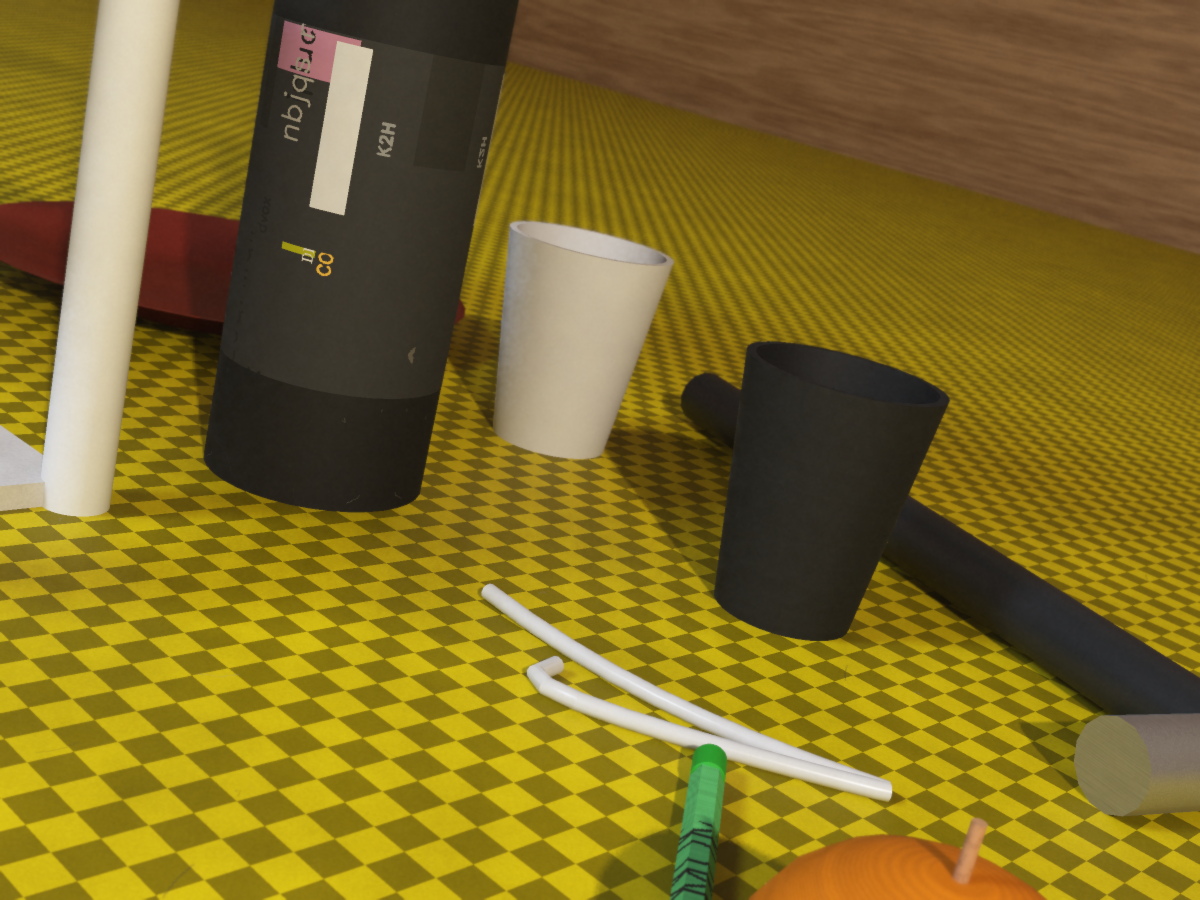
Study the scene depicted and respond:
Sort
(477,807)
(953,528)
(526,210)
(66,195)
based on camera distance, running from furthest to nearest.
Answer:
(526,210), (66,195), (953,528), (477,807)

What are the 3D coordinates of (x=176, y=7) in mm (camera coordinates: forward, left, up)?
(401, 116, 121)

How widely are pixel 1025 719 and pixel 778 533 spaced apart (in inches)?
3.68

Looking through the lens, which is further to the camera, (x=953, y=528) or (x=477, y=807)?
(x=953, y=528)

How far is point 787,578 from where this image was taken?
461mm

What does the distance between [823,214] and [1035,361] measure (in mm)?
763

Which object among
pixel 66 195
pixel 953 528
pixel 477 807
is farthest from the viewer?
pixel 66 195

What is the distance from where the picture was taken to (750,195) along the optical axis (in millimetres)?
1857

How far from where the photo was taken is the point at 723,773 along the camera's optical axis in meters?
0.36

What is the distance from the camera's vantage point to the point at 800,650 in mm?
461

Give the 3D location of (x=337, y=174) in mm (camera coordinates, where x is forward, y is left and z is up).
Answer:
(451, 80, 84)

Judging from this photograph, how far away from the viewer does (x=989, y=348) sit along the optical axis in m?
1.12

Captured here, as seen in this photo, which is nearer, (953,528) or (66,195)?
(953,528)

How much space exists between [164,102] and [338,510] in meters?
0.14

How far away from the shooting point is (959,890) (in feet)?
0.73

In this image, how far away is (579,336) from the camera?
578mm

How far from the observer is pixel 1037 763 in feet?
1.38

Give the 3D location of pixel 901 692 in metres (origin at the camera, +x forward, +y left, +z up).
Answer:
(0.447, -0.092, -0.074)

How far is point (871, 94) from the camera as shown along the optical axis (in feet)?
10.47

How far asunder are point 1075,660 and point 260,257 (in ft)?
0.95

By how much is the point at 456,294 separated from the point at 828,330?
1.906 feet

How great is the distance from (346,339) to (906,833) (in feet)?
0.75

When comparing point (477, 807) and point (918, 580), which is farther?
point (918, 580)
